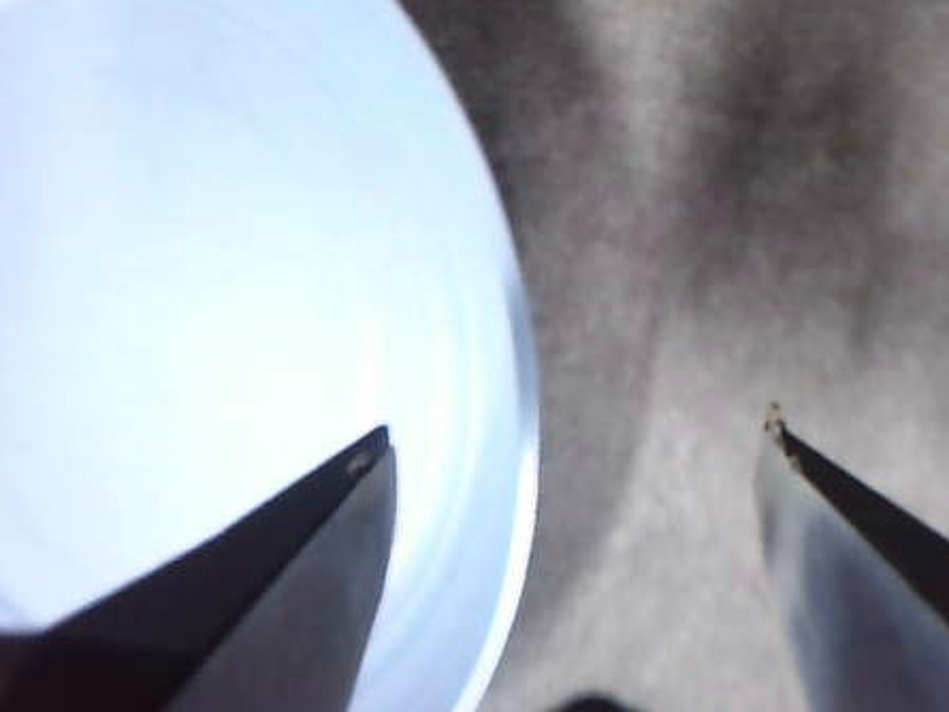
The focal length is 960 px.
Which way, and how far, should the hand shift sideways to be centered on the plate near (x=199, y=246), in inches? Probably 2.9 inches left.
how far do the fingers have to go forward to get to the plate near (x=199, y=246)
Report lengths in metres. 0.060 metres or so.
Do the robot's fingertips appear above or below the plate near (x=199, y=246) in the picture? The robot's fingertips appear below the plate near (x=199, y=246) in the picture.
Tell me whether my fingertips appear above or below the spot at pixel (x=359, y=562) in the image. The fingertips appear above the spot at pixel (x=359, y=562) in the image.
